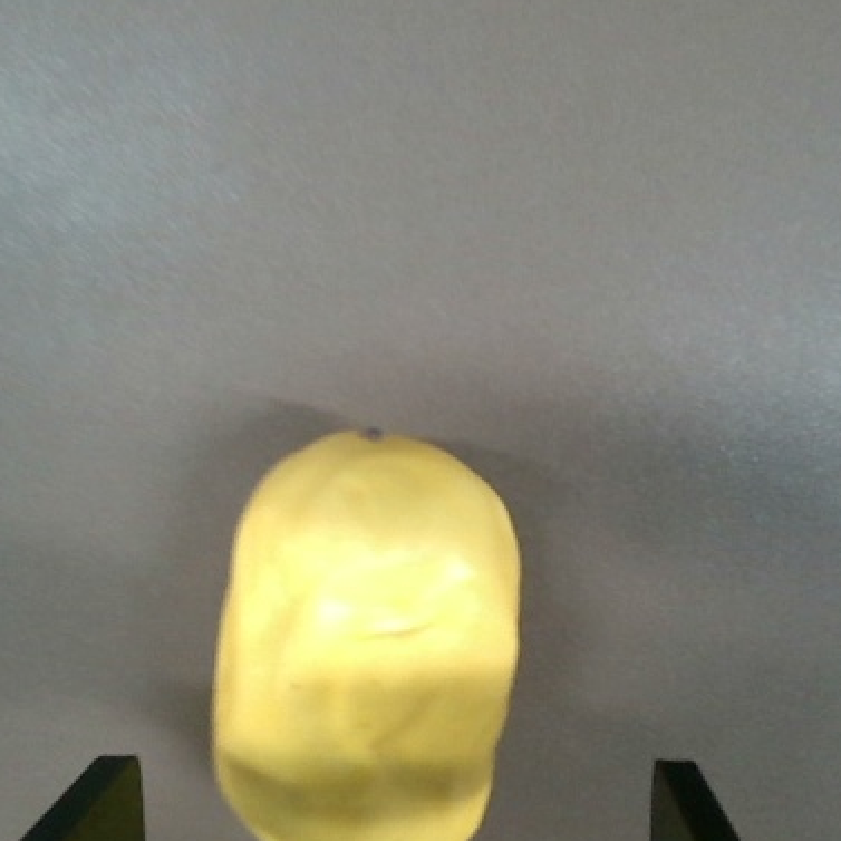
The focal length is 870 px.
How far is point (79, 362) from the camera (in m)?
0.176
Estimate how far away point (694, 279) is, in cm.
17.6
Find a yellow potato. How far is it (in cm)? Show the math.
Position in the image: (364, 670)
Endpoints: (220, 638), (510, 688)
Size in pixels = √((510 − 220)² + (688 − 638)²) = 294 px
Real size ≈ 5.0 cm
Distance = focal length × real size / size in pixels = 870 × 5.0 / 294 = 14.8 cm
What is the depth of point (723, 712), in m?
0.192
